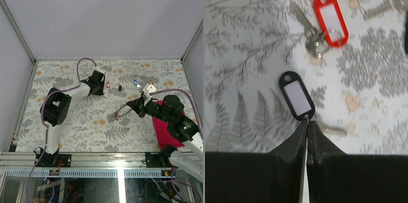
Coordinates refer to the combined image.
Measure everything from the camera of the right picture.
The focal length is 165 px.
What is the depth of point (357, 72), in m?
0.163
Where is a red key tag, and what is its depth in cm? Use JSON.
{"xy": [331, 20], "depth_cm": 14.7}
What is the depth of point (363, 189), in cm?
2.9
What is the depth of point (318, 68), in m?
0.157
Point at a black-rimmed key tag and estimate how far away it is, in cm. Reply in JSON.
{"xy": [297, 97], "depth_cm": 15.6}
